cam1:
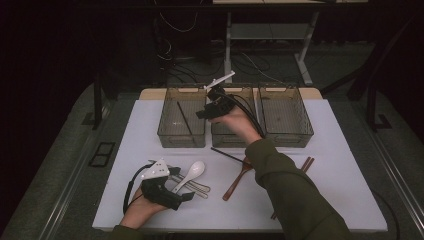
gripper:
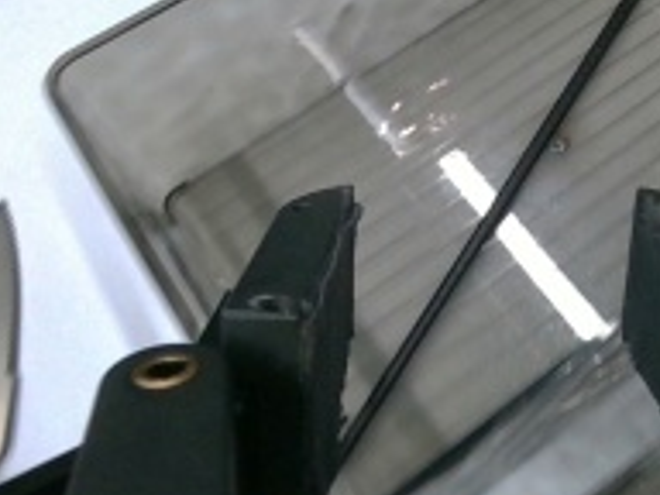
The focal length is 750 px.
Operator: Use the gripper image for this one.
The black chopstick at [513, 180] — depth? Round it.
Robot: about 0.25m
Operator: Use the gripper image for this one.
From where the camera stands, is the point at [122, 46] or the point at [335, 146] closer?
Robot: the point at [122, 46]
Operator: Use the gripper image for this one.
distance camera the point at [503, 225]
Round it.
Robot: about 0.25m
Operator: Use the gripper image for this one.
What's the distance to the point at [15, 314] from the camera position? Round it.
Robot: about 0.28m
